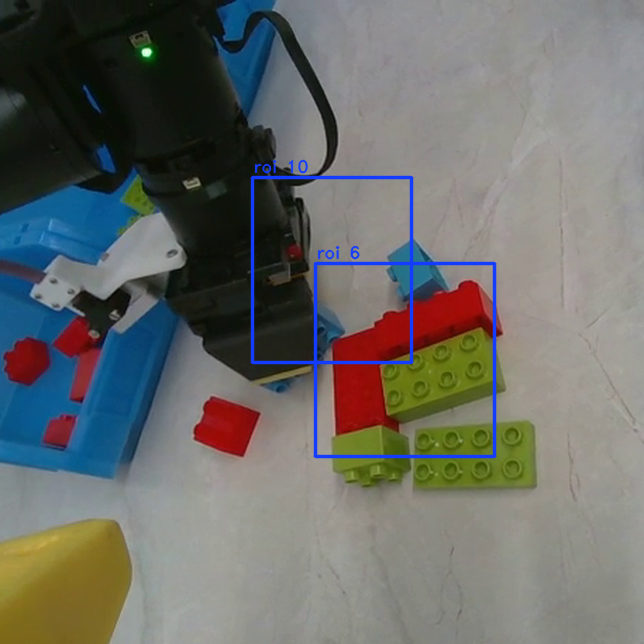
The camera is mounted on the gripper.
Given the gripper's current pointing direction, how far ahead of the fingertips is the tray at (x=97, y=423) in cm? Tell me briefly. Something like 24.5 centimetres.
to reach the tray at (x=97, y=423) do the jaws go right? No
